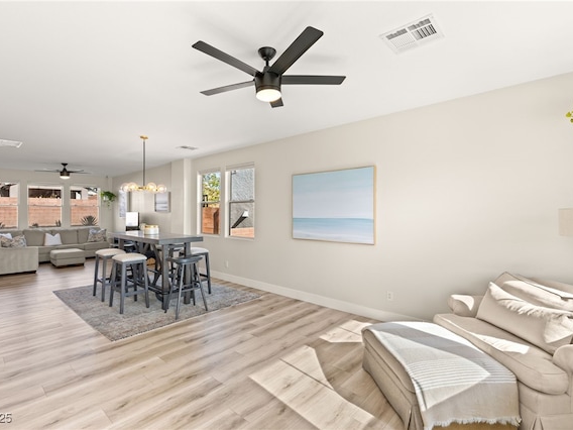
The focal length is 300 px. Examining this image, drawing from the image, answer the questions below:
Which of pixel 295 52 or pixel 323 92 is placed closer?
pixel 295 52

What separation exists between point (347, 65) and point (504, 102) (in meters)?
1.68

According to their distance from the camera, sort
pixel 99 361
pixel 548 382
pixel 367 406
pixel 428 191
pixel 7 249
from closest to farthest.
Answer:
pixel 548 382
pixel 367 406
pixel 99 361
pixel 428 191
pixel 7 249

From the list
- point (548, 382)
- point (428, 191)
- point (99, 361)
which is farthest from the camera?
point (428, 191)

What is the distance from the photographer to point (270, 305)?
14.2 feet

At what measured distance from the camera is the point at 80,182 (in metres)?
9.22

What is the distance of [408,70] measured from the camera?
2.60 m

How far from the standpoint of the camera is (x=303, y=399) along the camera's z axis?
2.17 meters

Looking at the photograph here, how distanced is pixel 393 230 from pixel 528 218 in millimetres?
1255

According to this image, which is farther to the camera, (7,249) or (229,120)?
(7,249)

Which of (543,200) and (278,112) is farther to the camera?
(278,112)

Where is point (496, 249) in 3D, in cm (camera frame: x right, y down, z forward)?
(206, 34, 299)

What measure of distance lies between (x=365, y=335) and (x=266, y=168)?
331 centimetres

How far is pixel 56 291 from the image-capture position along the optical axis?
495cm

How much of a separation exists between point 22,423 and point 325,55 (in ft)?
10.8

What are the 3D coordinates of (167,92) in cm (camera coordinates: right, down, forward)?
(-122, -125, 301)

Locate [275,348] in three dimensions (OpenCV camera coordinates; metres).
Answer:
(-0.11, 1.33, 2.96)

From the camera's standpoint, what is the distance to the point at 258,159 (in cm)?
523

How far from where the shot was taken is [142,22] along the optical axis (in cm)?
191

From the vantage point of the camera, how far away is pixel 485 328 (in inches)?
92.6

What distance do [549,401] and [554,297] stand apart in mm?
838

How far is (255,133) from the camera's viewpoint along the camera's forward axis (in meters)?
4.60

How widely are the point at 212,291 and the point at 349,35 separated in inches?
165
